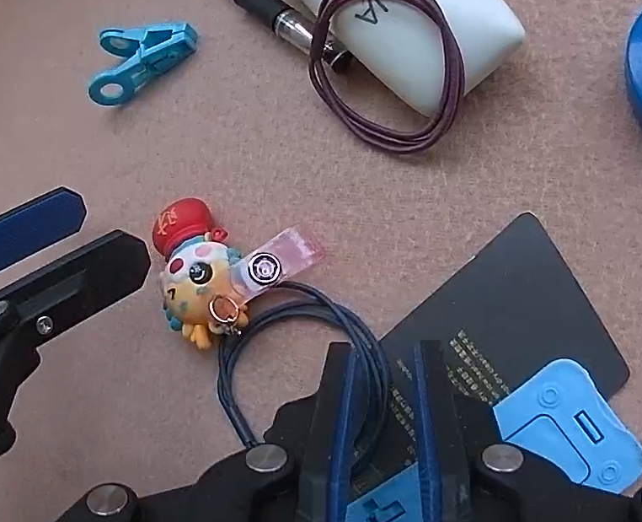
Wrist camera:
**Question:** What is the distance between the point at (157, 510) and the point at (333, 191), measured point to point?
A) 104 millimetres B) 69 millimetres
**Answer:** A

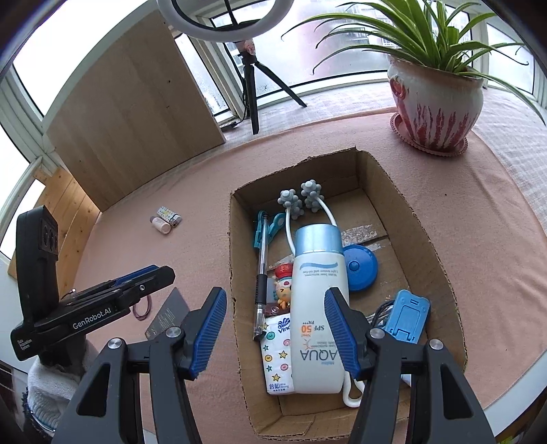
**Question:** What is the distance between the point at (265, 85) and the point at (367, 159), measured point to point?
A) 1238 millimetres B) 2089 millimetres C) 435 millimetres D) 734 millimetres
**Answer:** C

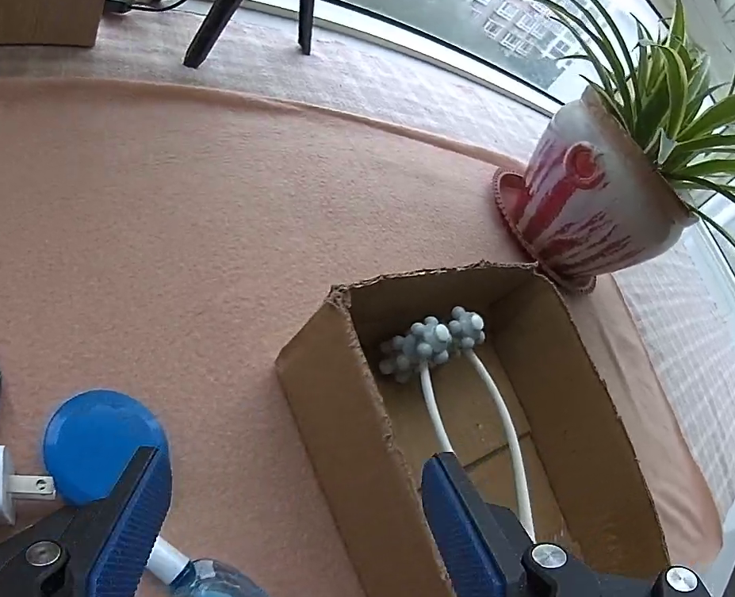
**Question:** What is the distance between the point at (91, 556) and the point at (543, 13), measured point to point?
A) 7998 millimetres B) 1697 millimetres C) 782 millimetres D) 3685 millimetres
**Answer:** C

